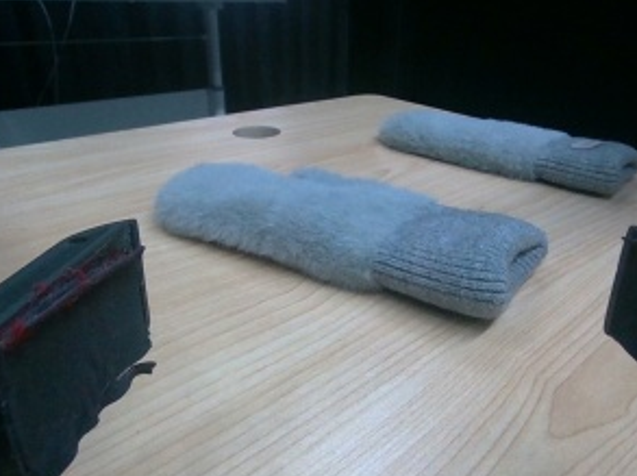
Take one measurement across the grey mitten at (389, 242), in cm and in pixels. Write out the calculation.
Actual span ≈ 20.9 cm
Edge pixels: (167, 183), (525, 278)
Span in pixels = √((525 − 167)² + (278 − 183)²) = 370 px
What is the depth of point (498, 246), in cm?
21.2
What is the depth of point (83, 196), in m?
0.33
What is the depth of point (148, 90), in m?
1.71
